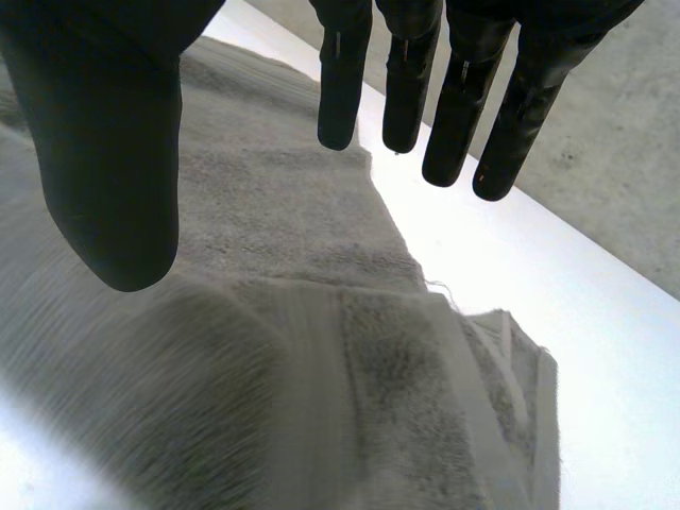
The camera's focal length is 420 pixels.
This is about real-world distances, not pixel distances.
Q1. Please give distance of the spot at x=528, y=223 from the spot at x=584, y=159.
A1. 15.1 centimeters

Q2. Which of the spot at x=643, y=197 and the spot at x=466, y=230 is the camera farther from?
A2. the spot at x=643, y=197

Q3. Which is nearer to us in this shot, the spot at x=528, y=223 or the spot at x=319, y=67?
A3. the spot at x=528, y=223

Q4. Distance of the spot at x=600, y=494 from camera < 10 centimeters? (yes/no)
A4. no

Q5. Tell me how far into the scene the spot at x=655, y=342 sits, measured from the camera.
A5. 42.1 centimeters

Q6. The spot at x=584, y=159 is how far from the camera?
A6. 59.0 centimeters

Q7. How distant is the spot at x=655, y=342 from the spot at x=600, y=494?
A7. 26.5 centimeters

